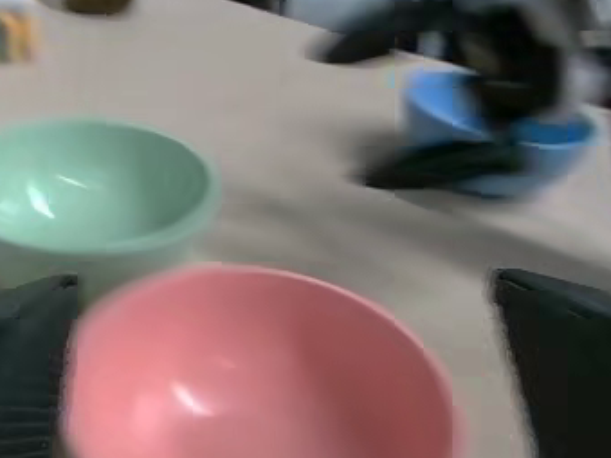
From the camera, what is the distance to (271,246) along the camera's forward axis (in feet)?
1.33

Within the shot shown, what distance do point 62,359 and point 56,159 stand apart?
32.7 cm

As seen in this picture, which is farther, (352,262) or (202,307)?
(352,262)

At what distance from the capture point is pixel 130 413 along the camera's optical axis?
0.893ft

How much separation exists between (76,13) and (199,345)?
0.58m

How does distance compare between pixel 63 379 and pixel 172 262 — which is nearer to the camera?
pixel 63 379

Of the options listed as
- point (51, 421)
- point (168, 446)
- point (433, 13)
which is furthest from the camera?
point (433, 13)

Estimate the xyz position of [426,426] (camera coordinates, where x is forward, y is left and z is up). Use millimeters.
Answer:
(243, -40, -66)

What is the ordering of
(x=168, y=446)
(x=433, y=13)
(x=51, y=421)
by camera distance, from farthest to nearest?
(x=433, y=13) → (x=168, y=446) → (x=51, y=421)

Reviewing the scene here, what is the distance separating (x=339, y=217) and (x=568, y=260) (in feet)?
0.45

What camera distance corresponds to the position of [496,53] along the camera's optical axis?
34.4cm

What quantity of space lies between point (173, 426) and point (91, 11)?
0.60 metres

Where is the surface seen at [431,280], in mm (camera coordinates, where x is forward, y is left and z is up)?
(402, -68, -28)

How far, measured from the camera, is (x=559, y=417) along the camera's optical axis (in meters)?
0.09

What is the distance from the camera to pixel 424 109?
47.6cm

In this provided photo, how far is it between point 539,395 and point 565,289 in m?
0.01

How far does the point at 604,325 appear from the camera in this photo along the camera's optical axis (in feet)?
0.26

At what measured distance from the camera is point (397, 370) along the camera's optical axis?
0.26 meters

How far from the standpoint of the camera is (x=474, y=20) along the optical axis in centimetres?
34.3

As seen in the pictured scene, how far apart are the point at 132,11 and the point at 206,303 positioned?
592 millimetres

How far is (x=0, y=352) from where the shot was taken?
2.75 inches

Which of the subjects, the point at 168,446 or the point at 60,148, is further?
the point at 60,148

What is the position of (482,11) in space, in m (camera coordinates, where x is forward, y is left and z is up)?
(0.340, -0.080, 0.100)
